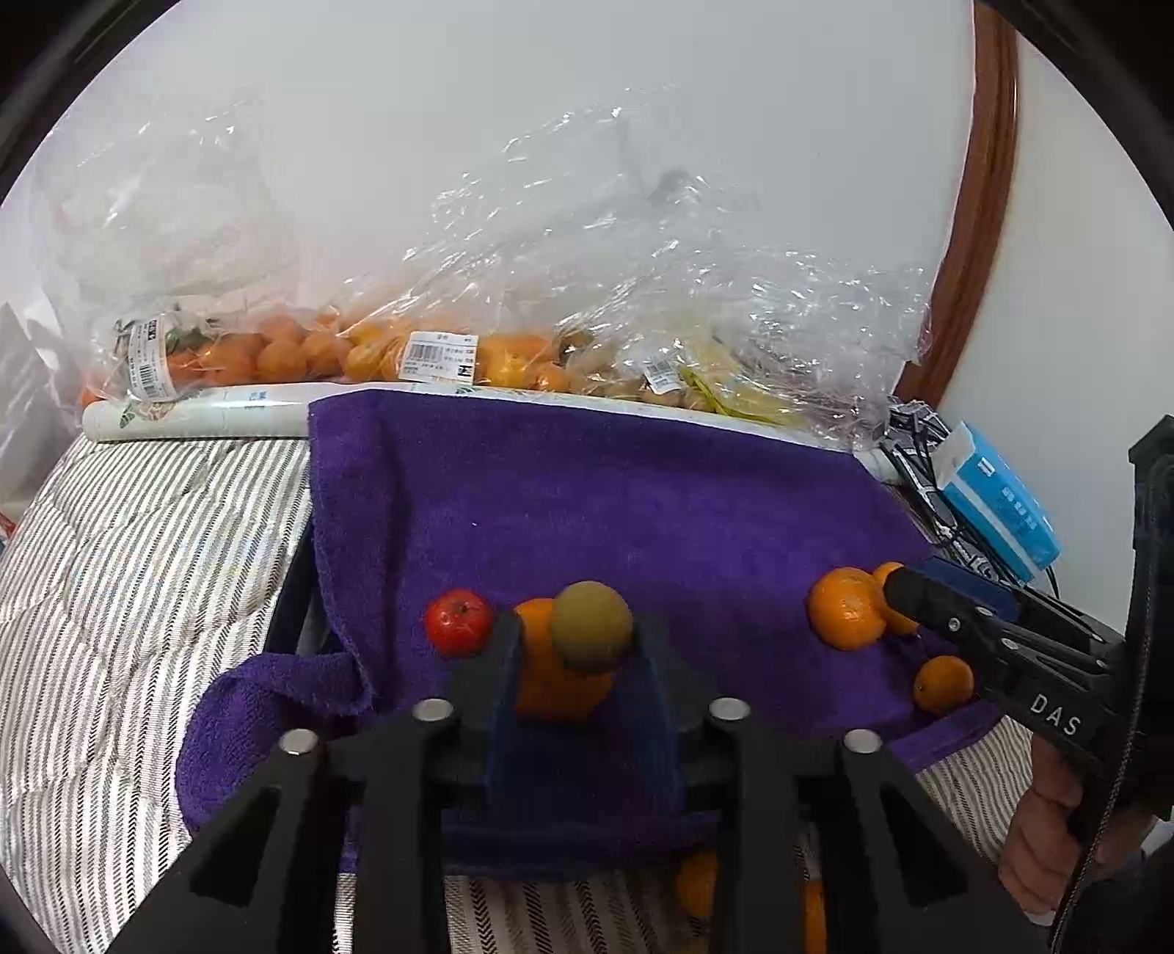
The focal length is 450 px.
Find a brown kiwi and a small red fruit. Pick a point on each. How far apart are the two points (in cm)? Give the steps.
Brown kiwi: pixel (591, 624), depth: about 11.1 cm
Small red fruit: pixel (459, 621), depth: about 14.5 cm
Offset in the image plane: about 4.4 cm
Depth offset = 14.5 - 11.1 = 3.4 cm
Distance = sqrt(offset in the image plane^2 + depth offset^2) = sqrt(4.4^2 + 3.4^2) = 5.6 cm
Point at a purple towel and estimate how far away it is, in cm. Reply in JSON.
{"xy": [587, 500], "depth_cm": 23.5}
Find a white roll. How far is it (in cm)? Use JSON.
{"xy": [197, 414], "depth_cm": 20.0}
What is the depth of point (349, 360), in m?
0.283
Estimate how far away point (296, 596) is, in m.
0.125
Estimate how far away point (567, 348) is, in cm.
32.5
